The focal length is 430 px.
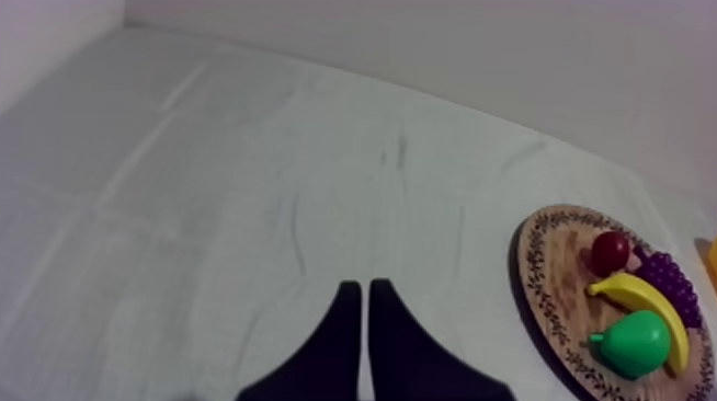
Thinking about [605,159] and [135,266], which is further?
[605,159]

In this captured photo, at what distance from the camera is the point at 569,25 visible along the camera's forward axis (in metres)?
0.57

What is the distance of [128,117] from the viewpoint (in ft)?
1.46

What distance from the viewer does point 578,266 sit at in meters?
0.44

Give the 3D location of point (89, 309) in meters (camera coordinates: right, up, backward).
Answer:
(-0.206, -0.083, -0.268)

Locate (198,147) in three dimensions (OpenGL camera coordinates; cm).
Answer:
(-17.3, 5.8, -43.5)

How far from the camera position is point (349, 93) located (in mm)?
606

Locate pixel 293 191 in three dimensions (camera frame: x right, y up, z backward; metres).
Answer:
(-0.065, 0.009, -0.422)

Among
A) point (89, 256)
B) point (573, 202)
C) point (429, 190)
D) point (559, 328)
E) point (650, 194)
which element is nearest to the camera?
point (89, 256)

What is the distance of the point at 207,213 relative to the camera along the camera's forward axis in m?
0.37

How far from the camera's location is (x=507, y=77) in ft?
2.12

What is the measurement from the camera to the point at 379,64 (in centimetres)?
65.8

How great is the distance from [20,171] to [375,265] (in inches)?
15.08

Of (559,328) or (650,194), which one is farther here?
(650,194)

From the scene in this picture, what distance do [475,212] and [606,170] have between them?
37.2cm

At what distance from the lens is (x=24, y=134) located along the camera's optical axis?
1.238ft

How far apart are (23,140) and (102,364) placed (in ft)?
1.00

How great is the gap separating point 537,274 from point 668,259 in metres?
0.20

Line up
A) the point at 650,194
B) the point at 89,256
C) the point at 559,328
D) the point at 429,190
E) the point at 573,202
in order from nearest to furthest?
the point at 89,256 → the point at 559,328 → the point at 429,190 → the point at 573,202 → the point at 650,194

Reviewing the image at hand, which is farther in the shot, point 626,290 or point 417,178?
point 417,178

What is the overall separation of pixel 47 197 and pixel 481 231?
1.480 ft

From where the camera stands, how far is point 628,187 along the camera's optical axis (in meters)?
0.65

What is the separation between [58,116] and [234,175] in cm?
25.2
